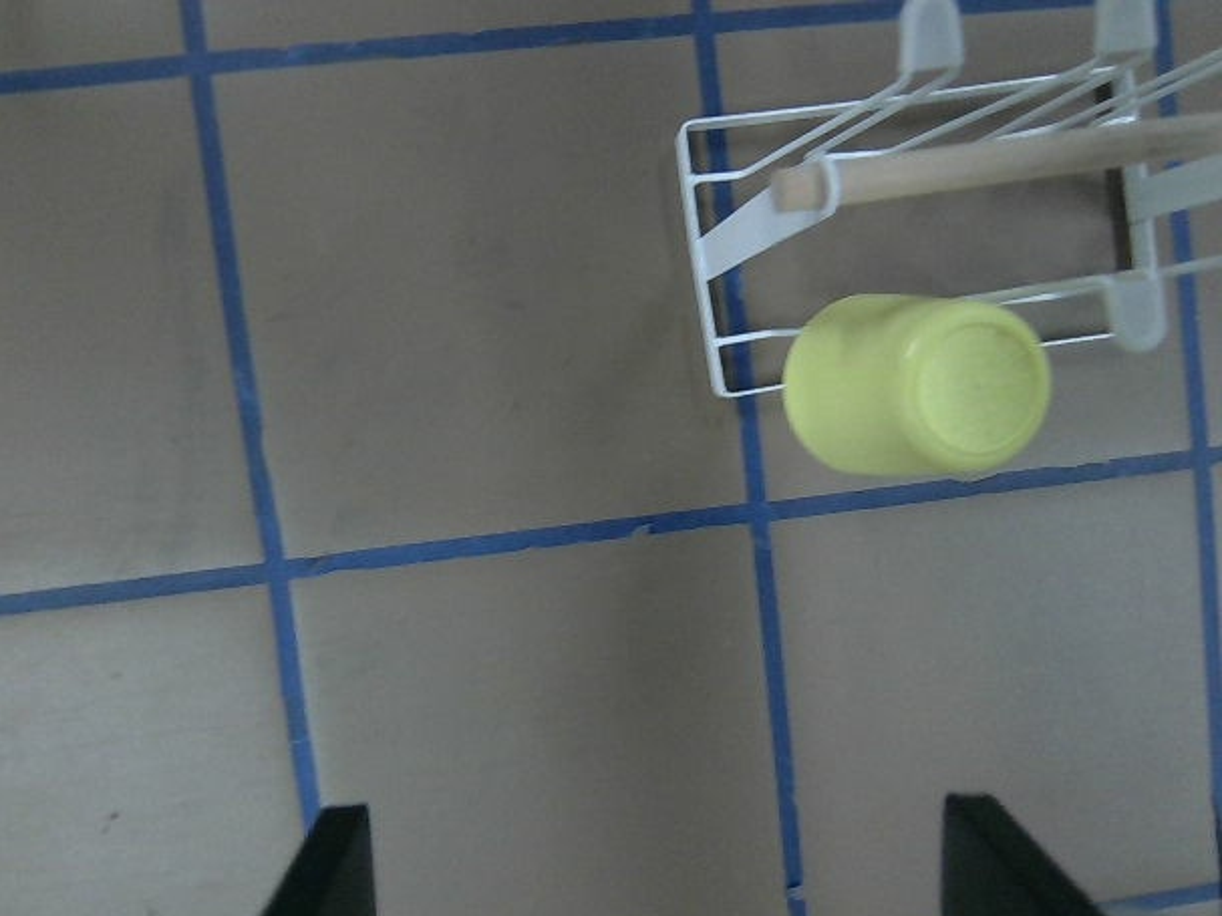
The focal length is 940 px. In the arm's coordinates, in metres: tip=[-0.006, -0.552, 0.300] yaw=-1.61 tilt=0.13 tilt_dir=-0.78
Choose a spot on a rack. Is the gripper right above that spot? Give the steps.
Rack: pixel (1017, 145)
Going straight down, the gripper lands at: (556, 591)
Offset right in the image: about 0.136 m
Offset up in the image: about 0.156 m
Image right, in the arm's axes = (cos(yaw), sin(yaw)) = (cos(-1.61), sin(-1.61)) = (-0.039, -0.999)
Image up, in the arm's axes = (-sin(yaw), cos(yaw)) = (0.999, -0.039)
Move = offset right * image right + offset up * image up = 0.136 * (-0.039, -0.999) + 0.156 * (0.999, -0.039) = (0.151, -0.142) m
Target = tip + move = (-0.006, -0.552) + (0.151, -0.142) = (0.145, -0.694) m
Length of the move = sqrt(0.151^2 + (-0.142)^2) = 0.207 m
Lined up (within 0.02 m)? 0.207 >= 0.02, so no
